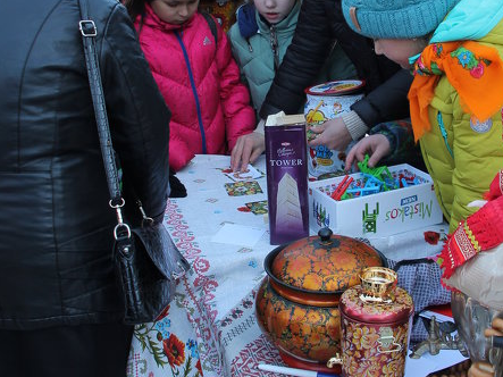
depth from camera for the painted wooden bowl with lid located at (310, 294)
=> 1.49 meters.
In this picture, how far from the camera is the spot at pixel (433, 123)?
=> 1.84 meters.
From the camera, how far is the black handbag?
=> 1.68 meters.
